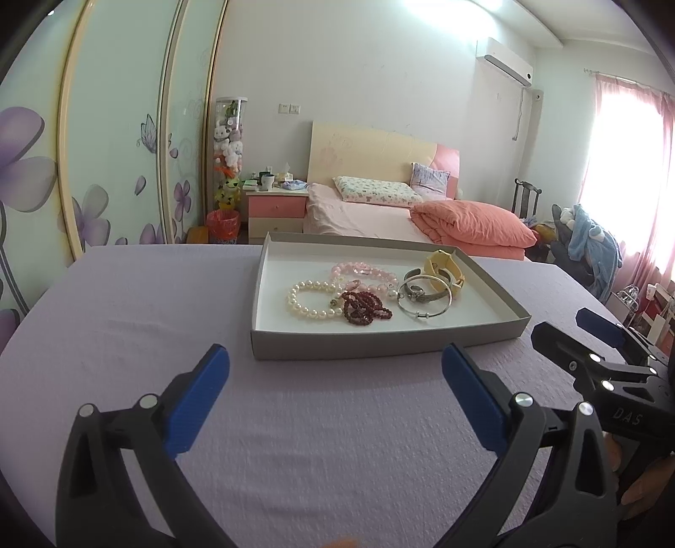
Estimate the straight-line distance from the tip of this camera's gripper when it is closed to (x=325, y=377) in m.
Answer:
0.09

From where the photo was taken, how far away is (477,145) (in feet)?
7.35

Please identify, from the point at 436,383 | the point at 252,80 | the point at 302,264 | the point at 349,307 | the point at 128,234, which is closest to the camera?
the point at 436,383

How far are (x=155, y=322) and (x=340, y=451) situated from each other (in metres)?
0.22

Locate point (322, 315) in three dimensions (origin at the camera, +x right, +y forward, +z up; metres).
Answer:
(-0.014, 0.268, -0.042)

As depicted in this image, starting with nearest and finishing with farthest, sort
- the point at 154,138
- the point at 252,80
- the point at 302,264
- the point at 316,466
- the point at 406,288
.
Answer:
1. the point at 316,466
2. the point at 406,288
3. the point at 302,264
4. the point at 154,138
5. the point at 252,80

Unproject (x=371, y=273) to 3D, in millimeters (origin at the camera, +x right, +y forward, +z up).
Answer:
(49, 355, 3)

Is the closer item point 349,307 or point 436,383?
point 436,383

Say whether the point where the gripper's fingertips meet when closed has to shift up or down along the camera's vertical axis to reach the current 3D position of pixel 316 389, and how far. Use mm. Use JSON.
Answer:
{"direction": "down", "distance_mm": 57}

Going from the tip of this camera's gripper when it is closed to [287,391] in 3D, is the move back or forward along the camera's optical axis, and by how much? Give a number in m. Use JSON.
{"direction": "forward", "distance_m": 0.058}

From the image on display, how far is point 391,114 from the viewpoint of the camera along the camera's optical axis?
1.95m

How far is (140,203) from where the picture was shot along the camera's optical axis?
3.032 ft

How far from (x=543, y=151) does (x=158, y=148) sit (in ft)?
11.89

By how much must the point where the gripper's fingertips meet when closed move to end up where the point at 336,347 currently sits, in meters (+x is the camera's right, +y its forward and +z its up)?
(0.000, 0.082, -0.026)

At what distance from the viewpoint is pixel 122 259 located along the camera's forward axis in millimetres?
308

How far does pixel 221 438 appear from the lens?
0.14 metres

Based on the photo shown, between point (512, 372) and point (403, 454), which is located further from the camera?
point (512, 372)

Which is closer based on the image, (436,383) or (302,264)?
(436,383)

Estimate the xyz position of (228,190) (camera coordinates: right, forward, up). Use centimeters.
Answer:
(-83.1, 181.3, 65.9)

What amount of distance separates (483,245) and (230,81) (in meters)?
2.20

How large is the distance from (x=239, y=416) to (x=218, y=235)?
5.821ft

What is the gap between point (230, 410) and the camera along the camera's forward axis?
0.16 metres

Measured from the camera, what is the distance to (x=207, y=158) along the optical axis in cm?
180.7

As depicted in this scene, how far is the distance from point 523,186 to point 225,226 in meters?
2.87

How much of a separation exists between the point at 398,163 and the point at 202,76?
71.91 inches

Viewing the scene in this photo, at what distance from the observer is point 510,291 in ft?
1.27

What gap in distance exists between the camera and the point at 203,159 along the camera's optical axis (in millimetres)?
1747
